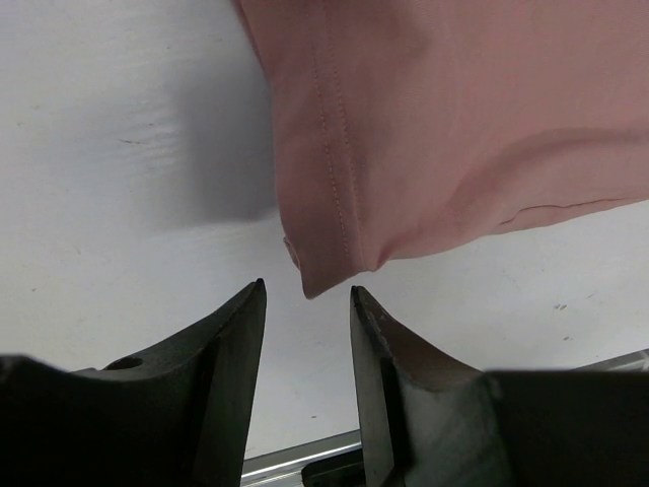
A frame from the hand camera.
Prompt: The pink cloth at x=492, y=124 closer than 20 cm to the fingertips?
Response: yes

